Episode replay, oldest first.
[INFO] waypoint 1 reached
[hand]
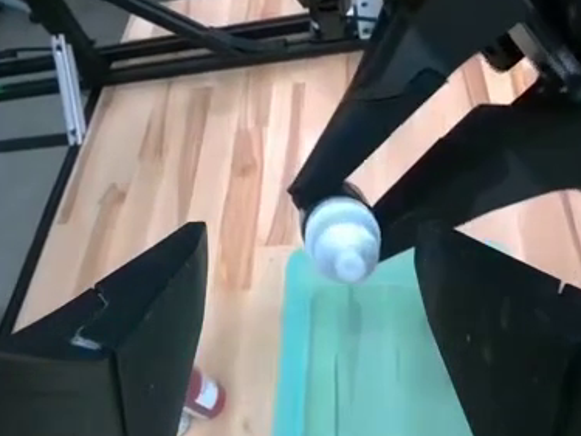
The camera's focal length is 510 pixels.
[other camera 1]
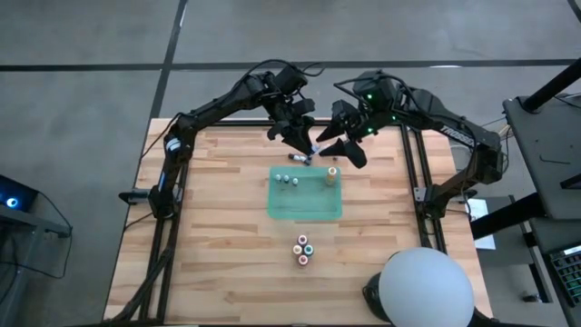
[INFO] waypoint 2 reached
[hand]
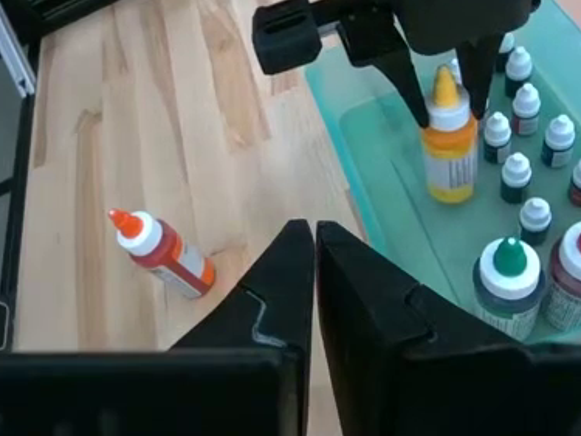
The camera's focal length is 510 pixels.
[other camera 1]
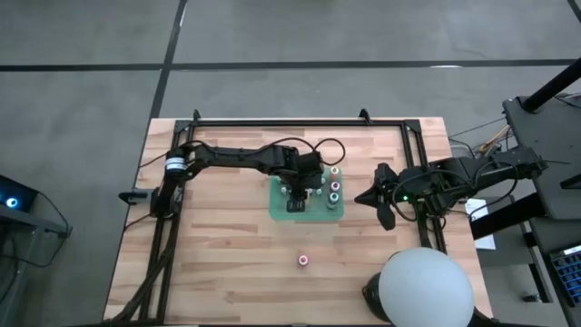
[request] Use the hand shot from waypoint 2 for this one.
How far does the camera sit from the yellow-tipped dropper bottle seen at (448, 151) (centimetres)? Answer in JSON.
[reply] {"estimate_cm": 31.3}
